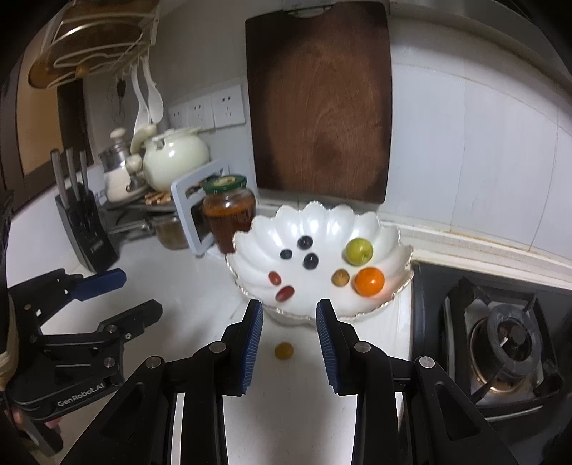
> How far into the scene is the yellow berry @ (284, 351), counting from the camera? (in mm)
247 millimetres
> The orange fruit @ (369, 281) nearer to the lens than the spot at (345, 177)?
Yes
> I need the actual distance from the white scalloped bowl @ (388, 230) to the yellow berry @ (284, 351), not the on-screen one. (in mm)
266 millimetres
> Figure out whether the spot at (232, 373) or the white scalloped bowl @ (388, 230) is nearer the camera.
The spot at (232, 373)
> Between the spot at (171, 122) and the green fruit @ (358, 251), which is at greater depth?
The spot at (171, 122)
